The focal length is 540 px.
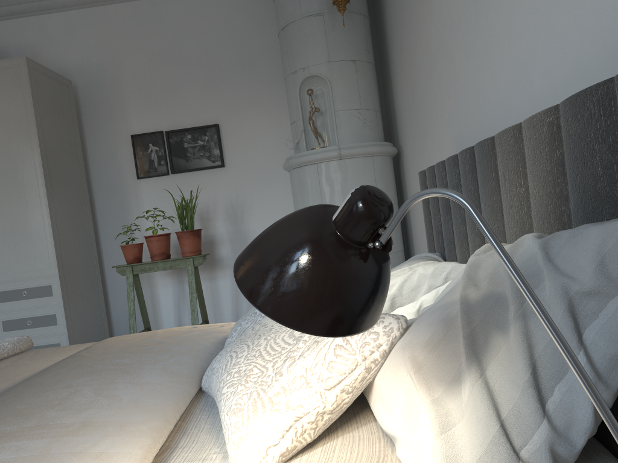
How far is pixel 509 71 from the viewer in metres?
1.50

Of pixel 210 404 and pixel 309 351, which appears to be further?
pixel 210 404

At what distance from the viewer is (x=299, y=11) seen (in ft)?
11.1

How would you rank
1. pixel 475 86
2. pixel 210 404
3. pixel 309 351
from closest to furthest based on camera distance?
1. pixel 309 351
2. pixel 210 404
3. pixel 475 86

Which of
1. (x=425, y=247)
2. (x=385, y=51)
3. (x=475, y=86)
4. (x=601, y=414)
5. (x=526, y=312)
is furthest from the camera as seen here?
(x=385, y=51)

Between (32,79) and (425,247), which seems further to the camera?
(32,79)

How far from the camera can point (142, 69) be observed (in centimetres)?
410

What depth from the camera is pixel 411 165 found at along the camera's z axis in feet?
10.8

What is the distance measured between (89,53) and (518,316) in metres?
4.24

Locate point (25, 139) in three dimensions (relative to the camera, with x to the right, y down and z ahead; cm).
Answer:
(-181, -65, 341)

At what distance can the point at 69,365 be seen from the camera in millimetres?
1399

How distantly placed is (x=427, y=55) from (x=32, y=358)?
208cm

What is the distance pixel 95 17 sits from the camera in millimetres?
4100

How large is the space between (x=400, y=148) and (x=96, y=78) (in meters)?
2.39

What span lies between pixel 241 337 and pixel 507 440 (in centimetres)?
68

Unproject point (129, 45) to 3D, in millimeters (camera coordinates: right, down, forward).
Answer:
(-1376, -1502, 4100)

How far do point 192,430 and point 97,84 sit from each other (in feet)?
12.2

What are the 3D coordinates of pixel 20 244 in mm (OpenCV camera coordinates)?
(-1852, 20, 3439)

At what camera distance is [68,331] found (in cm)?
347

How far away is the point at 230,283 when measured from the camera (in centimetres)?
415

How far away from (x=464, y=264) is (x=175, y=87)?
11.2 feet

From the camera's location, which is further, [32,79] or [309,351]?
[32,79]

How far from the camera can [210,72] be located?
13.4 ft
